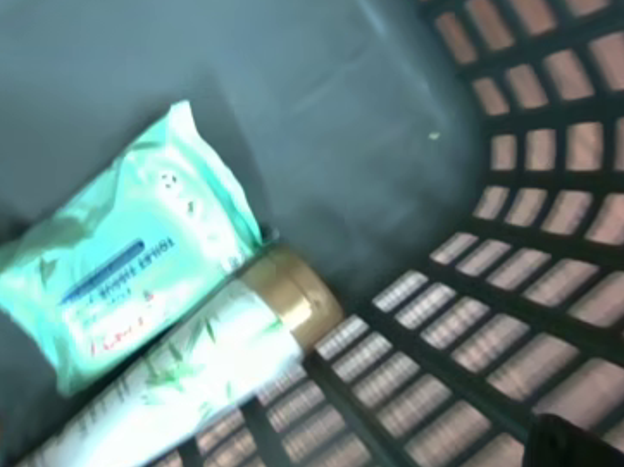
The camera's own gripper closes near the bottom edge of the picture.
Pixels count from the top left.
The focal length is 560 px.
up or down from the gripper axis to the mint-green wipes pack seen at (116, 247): down
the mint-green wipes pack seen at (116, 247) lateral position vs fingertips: left 5.3 centimetres
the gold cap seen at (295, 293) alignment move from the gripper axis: right 2.6 centimetres, down 5.4 centimetres
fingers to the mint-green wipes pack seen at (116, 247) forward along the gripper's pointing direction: 15.1 centimetres
